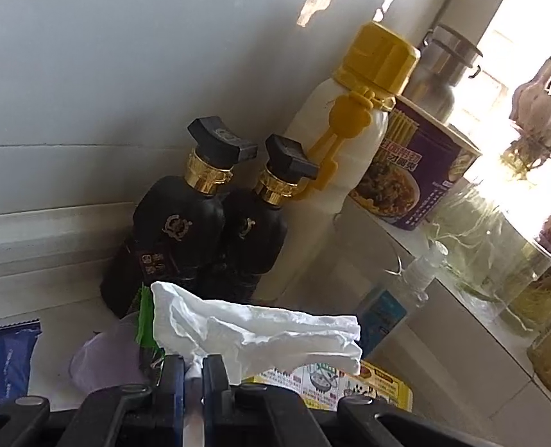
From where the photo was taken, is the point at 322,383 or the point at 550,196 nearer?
the point at 322,383

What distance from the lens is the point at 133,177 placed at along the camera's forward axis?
319 mm

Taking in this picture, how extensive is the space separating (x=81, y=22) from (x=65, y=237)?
5.49 inches

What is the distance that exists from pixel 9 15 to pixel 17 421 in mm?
191

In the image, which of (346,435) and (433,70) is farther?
(433,70)

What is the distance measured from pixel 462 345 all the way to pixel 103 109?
0.33 meters

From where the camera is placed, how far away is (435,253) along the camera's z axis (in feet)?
1.18

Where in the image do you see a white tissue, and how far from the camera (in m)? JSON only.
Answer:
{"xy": [254, 330], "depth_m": 0.151}

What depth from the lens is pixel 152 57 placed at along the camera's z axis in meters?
0.26

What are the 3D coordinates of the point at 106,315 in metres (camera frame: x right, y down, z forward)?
(-0.118, 0.065, 0.317)

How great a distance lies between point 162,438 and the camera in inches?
3.33

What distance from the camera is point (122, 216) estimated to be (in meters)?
0.32

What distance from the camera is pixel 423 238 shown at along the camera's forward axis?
1.452 feet

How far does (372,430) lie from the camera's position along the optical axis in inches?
3.16

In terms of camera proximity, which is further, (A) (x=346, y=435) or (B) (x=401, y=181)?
(B) (x=401, y=181)

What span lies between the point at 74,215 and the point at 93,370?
0.341 feet

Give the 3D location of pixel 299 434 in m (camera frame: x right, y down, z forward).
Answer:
(0.005, 0.037, 0.078)

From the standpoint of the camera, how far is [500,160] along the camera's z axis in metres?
0.40
